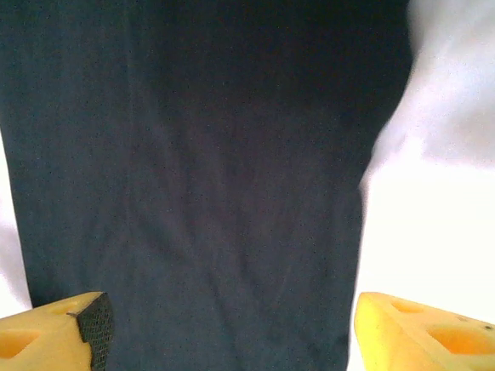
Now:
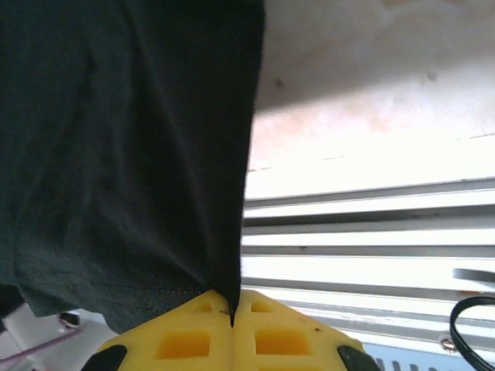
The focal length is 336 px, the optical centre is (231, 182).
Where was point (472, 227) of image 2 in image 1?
out of view
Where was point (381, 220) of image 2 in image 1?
out of view
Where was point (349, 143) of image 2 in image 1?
out of view
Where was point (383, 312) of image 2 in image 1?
out of view
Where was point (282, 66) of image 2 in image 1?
out of view
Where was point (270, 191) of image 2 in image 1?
out of view
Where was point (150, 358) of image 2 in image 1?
on the gripper
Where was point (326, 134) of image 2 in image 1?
out of view
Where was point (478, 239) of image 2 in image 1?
out of view
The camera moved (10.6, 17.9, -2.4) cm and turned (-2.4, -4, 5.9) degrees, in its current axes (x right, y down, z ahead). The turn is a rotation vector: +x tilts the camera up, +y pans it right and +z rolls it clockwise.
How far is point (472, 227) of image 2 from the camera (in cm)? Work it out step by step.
Same point in image 1: out of view, so can't triangulate
Depth: about 16.7 cm
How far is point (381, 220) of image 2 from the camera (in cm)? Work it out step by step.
Same point in image 1: out of view, so can't triangulate
Depth: about 18.7 cm
